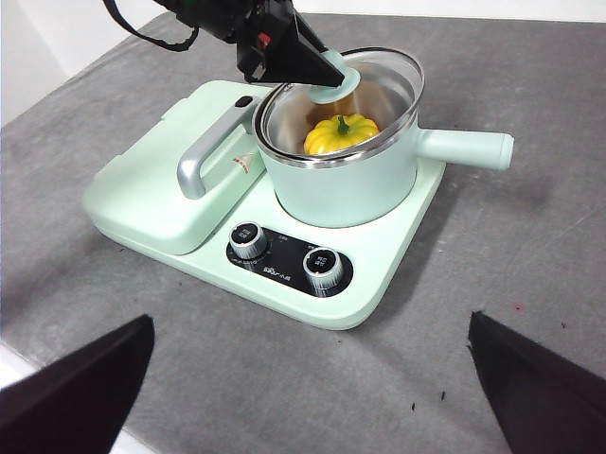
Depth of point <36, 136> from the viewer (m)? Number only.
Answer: 0.771
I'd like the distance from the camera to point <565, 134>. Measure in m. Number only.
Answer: 0.518
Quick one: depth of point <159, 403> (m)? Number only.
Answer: 0.396
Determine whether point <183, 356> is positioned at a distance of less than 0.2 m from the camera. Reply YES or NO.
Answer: NO.
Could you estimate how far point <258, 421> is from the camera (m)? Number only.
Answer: 0.368
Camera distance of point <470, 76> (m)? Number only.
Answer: 0.634
